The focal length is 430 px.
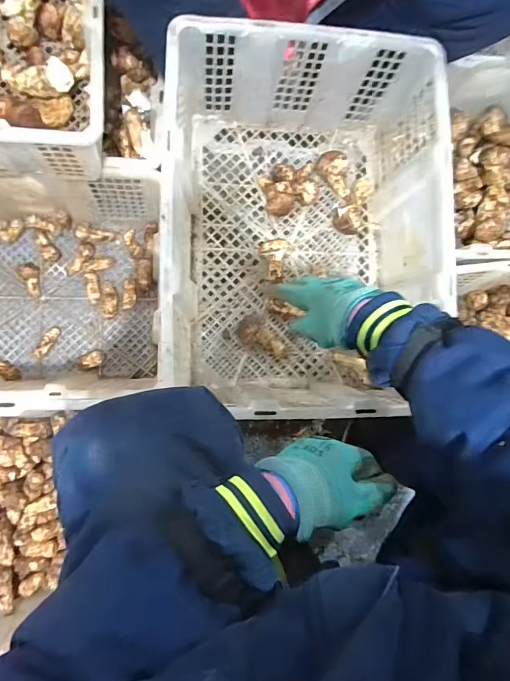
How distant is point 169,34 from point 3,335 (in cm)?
54.9

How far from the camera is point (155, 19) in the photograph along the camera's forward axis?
0.498 metres

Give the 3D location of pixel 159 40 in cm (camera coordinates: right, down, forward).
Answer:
(-11.4, -36.0, 52.0)

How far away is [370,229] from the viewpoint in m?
0.690

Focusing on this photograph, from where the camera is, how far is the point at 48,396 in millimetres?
616

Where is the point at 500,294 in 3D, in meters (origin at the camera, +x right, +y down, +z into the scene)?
(0.466, -0.087, 0.819)

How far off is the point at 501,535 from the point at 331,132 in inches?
23.82

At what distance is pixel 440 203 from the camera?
54.2 cm

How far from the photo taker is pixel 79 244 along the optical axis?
76.4 centimetres

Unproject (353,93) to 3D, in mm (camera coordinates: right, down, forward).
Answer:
(143, -358, 628)

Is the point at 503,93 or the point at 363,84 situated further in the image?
the point at 503,93

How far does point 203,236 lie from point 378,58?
0.333 meters

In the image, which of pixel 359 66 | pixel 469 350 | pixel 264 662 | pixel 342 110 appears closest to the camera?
pixel 264 662

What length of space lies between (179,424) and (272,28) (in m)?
0.485

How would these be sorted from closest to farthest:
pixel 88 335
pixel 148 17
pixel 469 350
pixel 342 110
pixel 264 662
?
pixel 264 662
pixel 469 350
pixel 148 17
pixel 342 110
pixel 88 335

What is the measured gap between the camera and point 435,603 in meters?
0.250

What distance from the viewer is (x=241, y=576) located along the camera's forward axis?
0.315 meters

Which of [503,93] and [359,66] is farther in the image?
[503,93]

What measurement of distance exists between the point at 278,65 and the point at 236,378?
1.419 ft

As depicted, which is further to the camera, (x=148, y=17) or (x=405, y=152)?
(x=405, y=152)

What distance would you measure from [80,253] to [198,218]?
0.821ft

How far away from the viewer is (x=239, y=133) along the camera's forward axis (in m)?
0.674

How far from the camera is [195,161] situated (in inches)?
26.19
